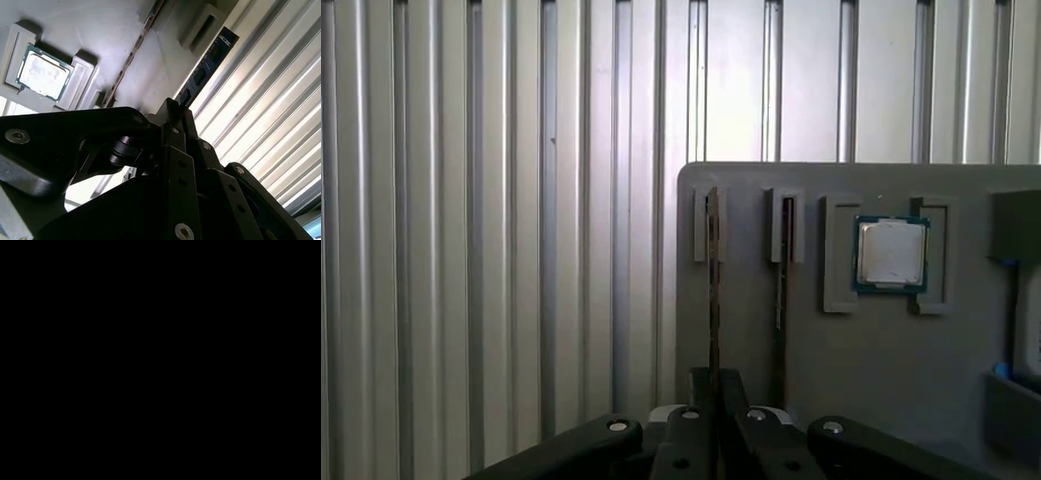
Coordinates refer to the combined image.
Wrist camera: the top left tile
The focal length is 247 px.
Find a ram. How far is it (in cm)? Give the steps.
Position in the image: (209, 64)
Edge pixels: (179, 104), (231, 31)
Apparent size = sqrt((231 - 179)^2 + (104 - 31)^2) = 90 px
Physical size: about 5.1 cm
Distance = focal length * physical size / apparent size = 247 * 5.1 / 90 = 14.0 cm
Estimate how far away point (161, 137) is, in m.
0.112
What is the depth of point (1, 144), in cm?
6.8
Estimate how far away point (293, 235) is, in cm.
8.6
